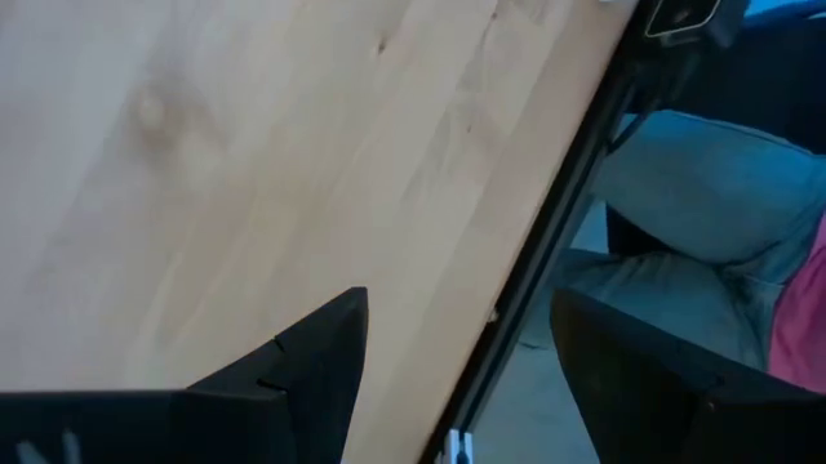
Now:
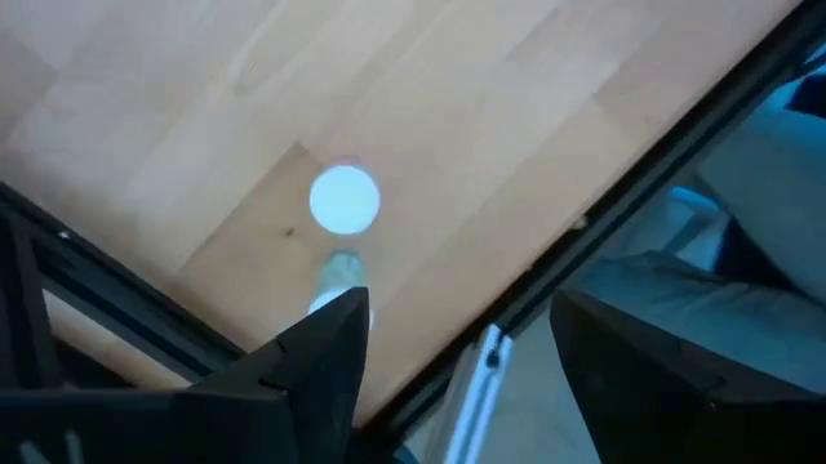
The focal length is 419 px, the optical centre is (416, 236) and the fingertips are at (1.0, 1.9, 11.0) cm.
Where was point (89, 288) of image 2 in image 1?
out of view
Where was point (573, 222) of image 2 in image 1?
[489, 315]
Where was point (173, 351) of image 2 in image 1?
out of view
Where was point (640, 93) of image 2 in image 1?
[505, 203]
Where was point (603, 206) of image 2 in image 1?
[506, 297]
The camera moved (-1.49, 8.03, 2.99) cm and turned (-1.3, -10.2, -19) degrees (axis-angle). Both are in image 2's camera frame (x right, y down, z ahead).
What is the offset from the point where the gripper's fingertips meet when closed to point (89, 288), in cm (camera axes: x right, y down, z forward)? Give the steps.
In image 1: out of view, so can't triangulate
Depth ≈ 19.6 cm
Right of the camera ≈ -15.5 cm
Down from the camera ≈ 2.5 cm
Offset = (right, down, depth) - fingertips = (-15.5, 2.5, 19.6) - (1.0, 1.9, 11.0) = (-16.5, 0.6, 8.6) cm
Would the fingertips close on that exact spot? no
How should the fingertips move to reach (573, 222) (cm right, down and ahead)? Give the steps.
In image 1: (489, 315)
Lens distortion: small
With the camera's turn undone = (489, 315) rotated by (1.3, 10.2, 19) degrees = (537, 341)
Parallax in y = 341 - 222 = 119 px
Pixels from centre = 341 - 236 = 105 px
Depth = (focal length * move down - pixels from centre * move ahead) / parallax = (419 * 8.03 - 105 * 2.99) / 119 = (3364.57 - 313.95) / 119 = 3050.62 / 119 = 25.6 cm
Right of the camera = (x - centre x) * depth / focal length = (573 - 416) * 25.6 / 419 = 9.6 cm
Down from the camera = (y - centre y) * depth / focal length = (222 - 236) * 25.6 / 419 = -0.9 cm
Offset = (right, down, depth) - fingertips = (9.6, -0.9, 25.6) - (1.0, 1.9, 11.0) = (8.6, -2.8, 14.6) cm
Would the fingertips close on that exact spot? no
